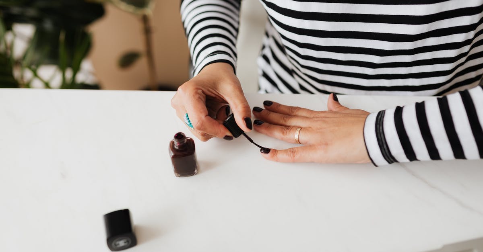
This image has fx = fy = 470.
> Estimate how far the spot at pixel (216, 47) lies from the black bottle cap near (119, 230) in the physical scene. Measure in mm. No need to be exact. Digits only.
338
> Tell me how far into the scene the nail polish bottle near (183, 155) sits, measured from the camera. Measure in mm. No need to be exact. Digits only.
567
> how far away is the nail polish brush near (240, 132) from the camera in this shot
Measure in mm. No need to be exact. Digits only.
633
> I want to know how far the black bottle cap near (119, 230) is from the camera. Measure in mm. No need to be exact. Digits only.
517
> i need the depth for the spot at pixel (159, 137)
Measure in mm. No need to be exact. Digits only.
642
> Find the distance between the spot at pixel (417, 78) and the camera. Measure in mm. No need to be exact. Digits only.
737
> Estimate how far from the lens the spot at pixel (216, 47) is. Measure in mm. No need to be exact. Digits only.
735
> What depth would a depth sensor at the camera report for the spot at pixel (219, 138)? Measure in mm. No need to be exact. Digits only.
644
